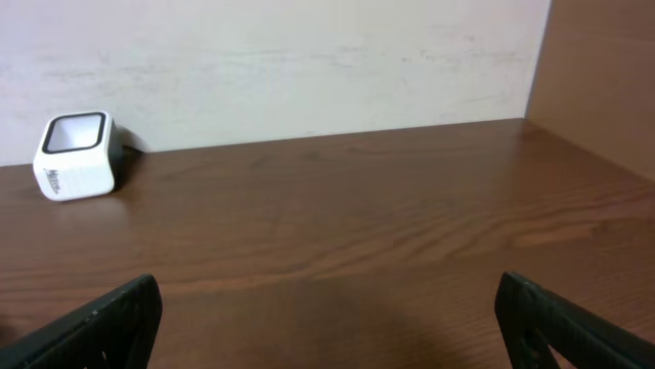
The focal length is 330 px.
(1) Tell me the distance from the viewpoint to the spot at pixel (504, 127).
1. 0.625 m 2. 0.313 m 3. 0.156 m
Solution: 1
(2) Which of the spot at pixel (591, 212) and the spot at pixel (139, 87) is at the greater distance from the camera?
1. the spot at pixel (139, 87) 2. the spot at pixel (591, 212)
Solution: 1
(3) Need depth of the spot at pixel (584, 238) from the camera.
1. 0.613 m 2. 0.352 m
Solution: 2
